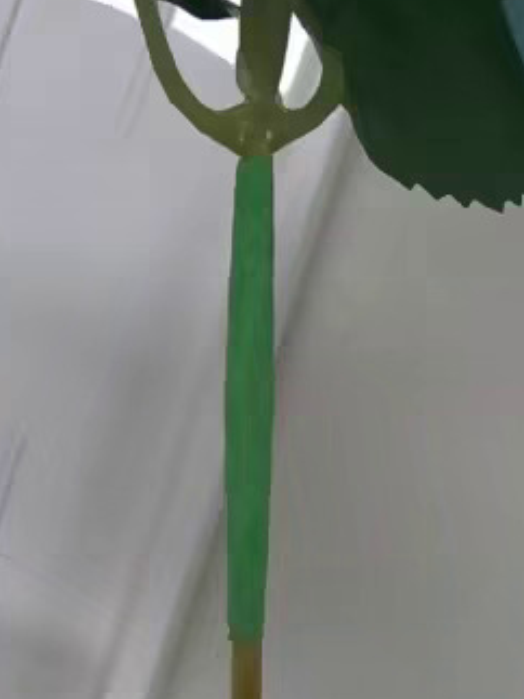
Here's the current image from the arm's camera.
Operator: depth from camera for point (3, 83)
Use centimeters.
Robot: 30.6 cm
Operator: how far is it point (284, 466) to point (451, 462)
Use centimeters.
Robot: 6.2 cm
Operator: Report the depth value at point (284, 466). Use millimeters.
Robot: 310 mm
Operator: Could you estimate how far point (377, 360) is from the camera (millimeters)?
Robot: 315 mm
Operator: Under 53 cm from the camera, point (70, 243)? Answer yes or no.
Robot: yes
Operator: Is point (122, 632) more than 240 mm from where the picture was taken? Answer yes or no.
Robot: yes
